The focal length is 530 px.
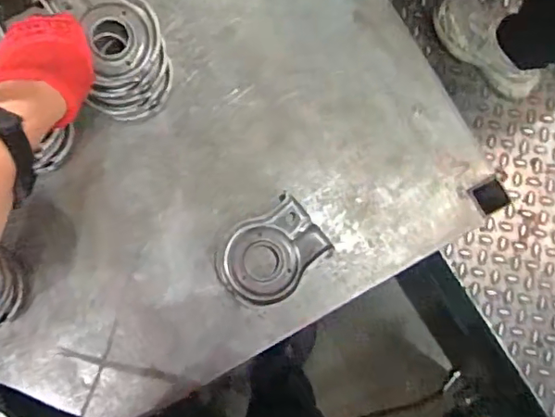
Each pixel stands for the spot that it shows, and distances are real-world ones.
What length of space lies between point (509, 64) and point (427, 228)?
1.886 feet

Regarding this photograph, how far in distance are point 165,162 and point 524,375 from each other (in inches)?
33.30

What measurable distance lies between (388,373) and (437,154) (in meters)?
0.88

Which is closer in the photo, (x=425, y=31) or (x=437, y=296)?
(x=425, y=31)

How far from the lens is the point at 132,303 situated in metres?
0.62

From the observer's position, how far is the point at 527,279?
1.07 metres

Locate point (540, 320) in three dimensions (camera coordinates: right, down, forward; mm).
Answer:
(520, 221, 1057)

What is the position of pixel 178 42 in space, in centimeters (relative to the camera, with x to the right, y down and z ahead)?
(-12.3, -20.5, 64.8)

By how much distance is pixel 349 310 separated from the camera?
1.40 meters

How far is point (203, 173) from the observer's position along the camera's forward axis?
0.64 metres

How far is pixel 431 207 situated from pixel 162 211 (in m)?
0.32

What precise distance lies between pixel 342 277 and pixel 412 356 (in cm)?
83.4

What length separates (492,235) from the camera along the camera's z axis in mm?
1074

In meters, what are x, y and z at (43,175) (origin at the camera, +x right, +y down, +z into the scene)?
(-0.276, -0.039, 0.608)

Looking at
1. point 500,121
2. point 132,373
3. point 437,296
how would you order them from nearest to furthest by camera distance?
point 132,373 < point 500,121 < point 437,296

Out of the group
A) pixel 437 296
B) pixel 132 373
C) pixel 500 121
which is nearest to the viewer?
pixel 132 373

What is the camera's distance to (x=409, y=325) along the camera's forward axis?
136.7 centimetres

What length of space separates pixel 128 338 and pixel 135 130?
0.25m

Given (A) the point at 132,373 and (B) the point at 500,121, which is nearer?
(A) the point at 132,373

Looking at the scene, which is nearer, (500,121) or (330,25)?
(330,25)

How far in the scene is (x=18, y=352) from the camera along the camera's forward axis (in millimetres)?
595

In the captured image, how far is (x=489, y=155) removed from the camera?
3.610ft

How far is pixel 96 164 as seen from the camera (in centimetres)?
62.6
